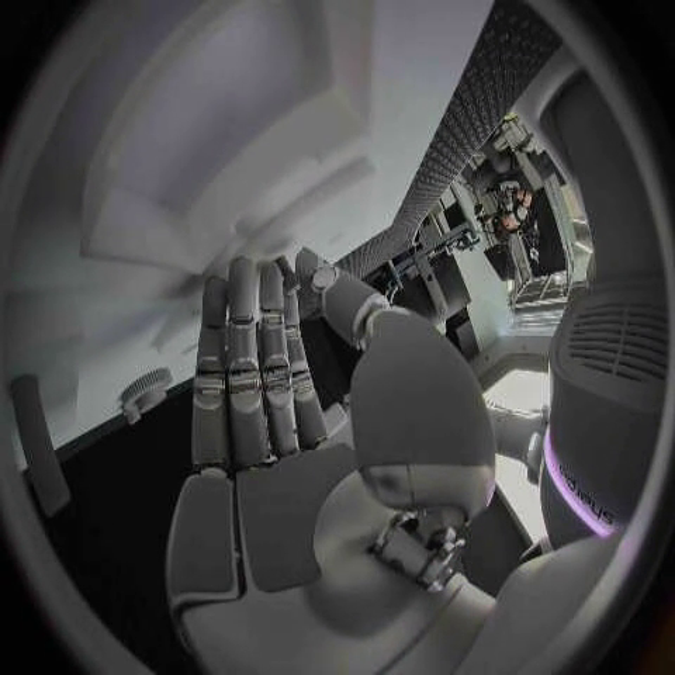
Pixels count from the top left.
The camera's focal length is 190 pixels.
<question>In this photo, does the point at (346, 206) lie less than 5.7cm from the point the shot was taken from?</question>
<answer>No.</answer>
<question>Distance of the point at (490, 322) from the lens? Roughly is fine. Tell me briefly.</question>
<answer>Depth: 271cm.</answer>
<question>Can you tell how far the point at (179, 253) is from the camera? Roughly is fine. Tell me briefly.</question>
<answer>About 6cm from the camera.</answer>
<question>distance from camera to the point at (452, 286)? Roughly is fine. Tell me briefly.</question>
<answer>Looks like 113cm.</answer>
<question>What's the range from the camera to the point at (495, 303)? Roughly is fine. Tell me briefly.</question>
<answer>Roughly 259cm.</answer>
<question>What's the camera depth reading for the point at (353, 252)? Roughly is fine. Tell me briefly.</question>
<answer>Somewhere near 27cm.</answer>
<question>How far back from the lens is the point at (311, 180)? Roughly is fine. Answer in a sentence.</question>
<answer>It's roughly 8cm from the lens.</answer>
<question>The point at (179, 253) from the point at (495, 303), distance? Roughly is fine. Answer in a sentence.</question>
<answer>It comes to 391cm.</answer>
